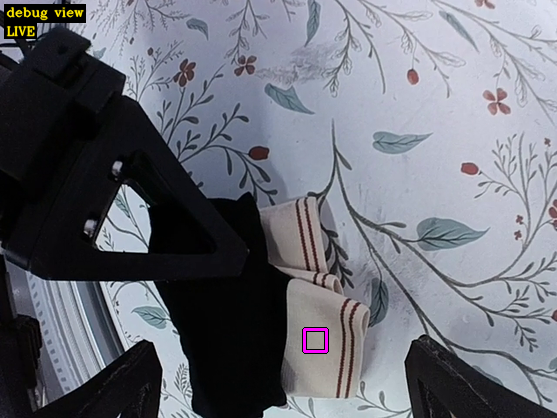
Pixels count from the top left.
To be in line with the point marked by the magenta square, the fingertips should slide 13 mm right.
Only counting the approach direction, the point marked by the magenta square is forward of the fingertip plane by 19 mm.
